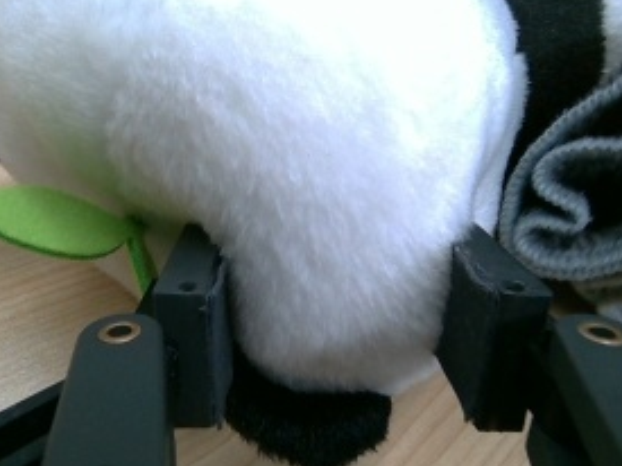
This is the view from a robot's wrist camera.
Distance from camera to point (x=168, y=286): does it exceed 10 centimetres? No
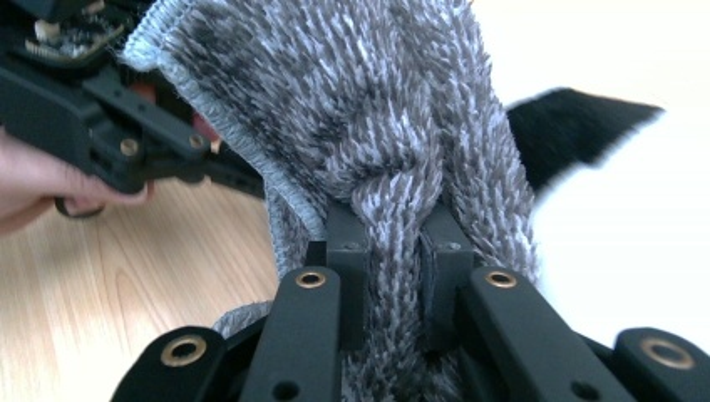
Distance from camera to point (x=292, y=114): does it exceed 5.8 centimetres? Yes
